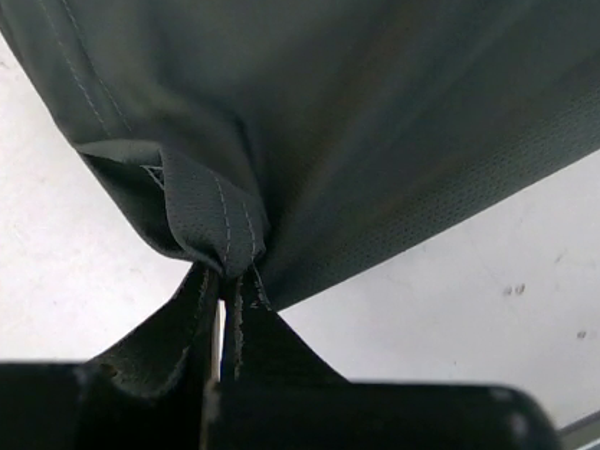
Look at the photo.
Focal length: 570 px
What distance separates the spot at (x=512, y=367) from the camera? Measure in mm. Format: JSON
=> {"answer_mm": 260}
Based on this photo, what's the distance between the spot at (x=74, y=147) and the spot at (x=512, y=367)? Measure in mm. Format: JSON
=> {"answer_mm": 207}
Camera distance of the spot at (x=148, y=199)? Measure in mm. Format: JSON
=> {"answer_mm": 193}
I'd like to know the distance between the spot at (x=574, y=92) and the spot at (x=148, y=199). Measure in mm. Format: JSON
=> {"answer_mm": 156}
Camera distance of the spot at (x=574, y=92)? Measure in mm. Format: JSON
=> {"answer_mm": 206}
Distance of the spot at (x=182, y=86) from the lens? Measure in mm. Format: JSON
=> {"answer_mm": 190}
